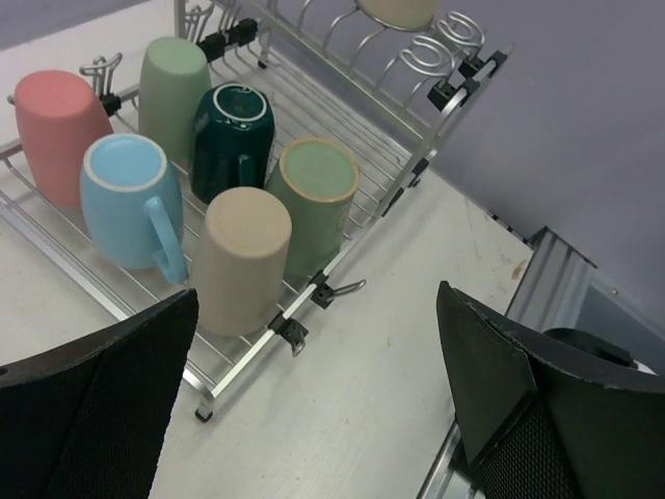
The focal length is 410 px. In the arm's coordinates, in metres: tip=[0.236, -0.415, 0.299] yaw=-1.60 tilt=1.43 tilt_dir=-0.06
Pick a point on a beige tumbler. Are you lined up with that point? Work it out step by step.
Beige tumbler: at (241, 261)
Spot straight below the gripper: (246, 441)
Offset right in the picture ≈ -0.030 m
Offset up in the picture ≈ 0.087 m
Picture right, in the arm's axes = (cos(yaw), sin(yaw)) = (cos(-1.60), sin(-1.60)) = (-0.029, -1.000)
Picture up, in the arm's axes = (-sin(yaw), cos(yaw)) = (1.000, -0.029)
Move = offset right · picture right + offset up · picture up = -0.030 · (-0.029, -1.000) + 0.087 · (1.000, -0.029) = (0.088, 0.027) m
Target = tip + move = (0.236, -0.415) + (0.088, 0.027) = (0.324, -0.388) m
Length of the move = √(0.088² + 0.027²) = 0.092 m
Lined up (within 0.02 m)? 0.092 ≥ 0.02, so no
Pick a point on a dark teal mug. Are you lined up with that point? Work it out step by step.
Dark teal mug: at (234, 136)
Spot straight below the gripper: (246, 441)
Offset right in the picture ≈ -0.051 m
Offset up in the picture ≈ 0.220 m
Picture right, in the arm's axes = (cos(yaw), sin(yaw)) = (cos(-1.60), sin(-1.60)) = (-0.029, -1.000)
Picture up, in the arm's axes = (-sin(yaw), cos(yaw)) = (1.000, -0.029)
Move = offset right · picture right + offset up · picture up = -0.051 · (-0.029, -1.000) + 0.220 · (1.000, -0.029) = (0.221, 0.045) m
Target = tip + move = (0.236, -0.415) + (0.221, 0.045) = (0.457, -0.370) m
Length of the move = √(0.221² + 0.045²) = 0.226 m
Lined up (within 0.02 m)? 0.226 ≥ 0.02, so no
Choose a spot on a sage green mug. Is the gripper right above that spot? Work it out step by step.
Sage green mug: at (317, 199)
Spot straight below the gripper: (246, 441)
Offset right in the picture ≈ 0.024 m
Offset up in the picture ≈ 0.164 m
Picture right, in the arm's axes = (cos(yaw), sin(yaw)) = (cos(-1.60), sin(-1.60)) = (-0.029, -1.000)
Picture up, in the arm's axes = (-sin(yaw), cos(yaw)) = (1.000, -0.029)
Move = offset right · picture right + offset up · picture up = 0.024 · (-0.029, -1.000) + 0.164 · (1.000, -0.029) = (0.163, -0.029) m
Target = tip + move = (0.236, -0.415) + (0.163, -0.029) = (0.399, -0.444) m
Length of the move = √(0.163² + (-0.029)²) = 0.166 m
Lined up (within 0.02 m)? 0.166 ≥ 0.02, so no
